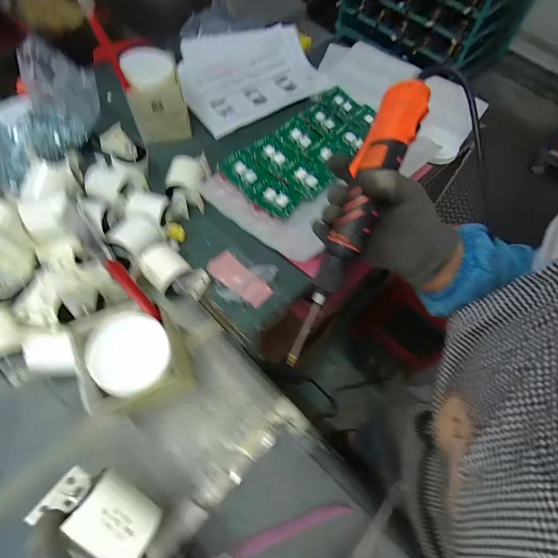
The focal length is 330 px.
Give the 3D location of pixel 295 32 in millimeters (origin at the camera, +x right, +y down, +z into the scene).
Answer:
(51, -693, 975)

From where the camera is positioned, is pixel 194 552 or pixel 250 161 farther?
pixel 250 161

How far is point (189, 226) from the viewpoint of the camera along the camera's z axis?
629 millimetres

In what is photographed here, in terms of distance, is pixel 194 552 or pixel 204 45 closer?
pixel 194 552

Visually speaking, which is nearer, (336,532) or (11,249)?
(336,532)

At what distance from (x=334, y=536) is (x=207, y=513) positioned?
160 millimetres

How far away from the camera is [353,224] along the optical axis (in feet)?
1.13

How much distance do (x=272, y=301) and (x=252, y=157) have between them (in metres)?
0.29

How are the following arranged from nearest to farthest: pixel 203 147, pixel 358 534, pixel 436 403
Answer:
pixel 436 403
pixel 358 534
pixel 203 147

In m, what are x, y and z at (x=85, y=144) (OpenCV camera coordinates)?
(-0.383, -0.266, 0.690)

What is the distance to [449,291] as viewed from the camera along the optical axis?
0.36 m

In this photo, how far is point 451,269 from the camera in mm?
349

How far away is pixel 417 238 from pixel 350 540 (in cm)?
36.5

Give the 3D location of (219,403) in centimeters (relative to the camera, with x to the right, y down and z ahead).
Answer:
(-8.4, 17.9, 47.4)

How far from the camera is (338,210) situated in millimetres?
347

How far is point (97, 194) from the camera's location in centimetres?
59.8

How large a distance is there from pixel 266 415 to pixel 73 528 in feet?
0.84

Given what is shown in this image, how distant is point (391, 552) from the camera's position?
0.39 meters

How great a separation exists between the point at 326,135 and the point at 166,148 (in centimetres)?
35.4

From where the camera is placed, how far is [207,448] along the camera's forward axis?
437mm

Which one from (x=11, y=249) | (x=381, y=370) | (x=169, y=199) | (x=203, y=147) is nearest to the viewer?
(x=11, y=249)

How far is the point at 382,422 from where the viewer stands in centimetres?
106.6

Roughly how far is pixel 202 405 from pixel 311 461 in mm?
168
